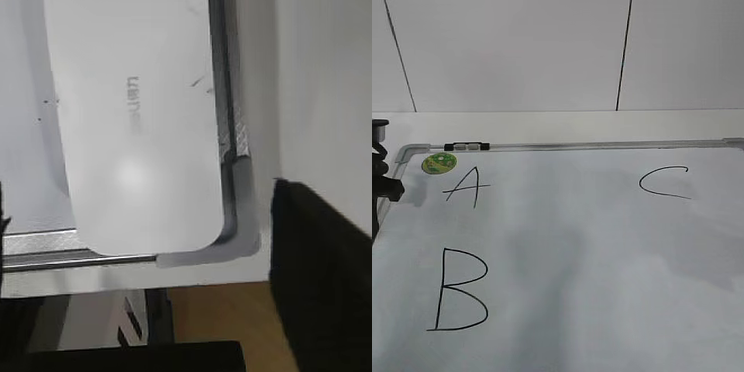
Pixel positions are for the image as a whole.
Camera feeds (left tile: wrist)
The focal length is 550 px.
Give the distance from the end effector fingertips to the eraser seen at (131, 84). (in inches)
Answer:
3.8in.
